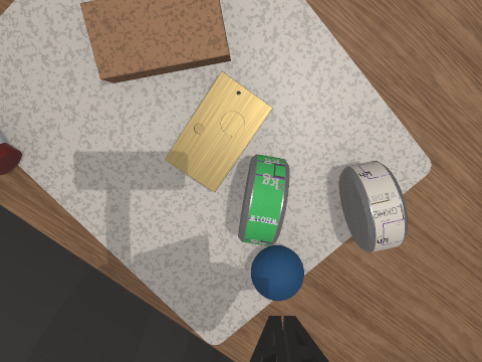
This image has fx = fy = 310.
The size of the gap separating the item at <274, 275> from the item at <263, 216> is 0.5 inches.
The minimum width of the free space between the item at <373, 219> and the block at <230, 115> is 3.6 inches.
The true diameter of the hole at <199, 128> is 0.4 inches.
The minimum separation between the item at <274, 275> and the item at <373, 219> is 2.3 inches.
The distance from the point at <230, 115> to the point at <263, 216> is 4.2 inches.
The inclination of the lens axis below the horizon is 79 degrees.
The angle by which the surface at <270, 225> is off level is 15 degrees.
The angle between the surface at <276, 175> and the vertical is 43 degrees.
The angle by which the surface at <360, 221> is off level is 90 degrees.
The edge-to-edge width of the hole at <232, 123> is 0.9 inches.
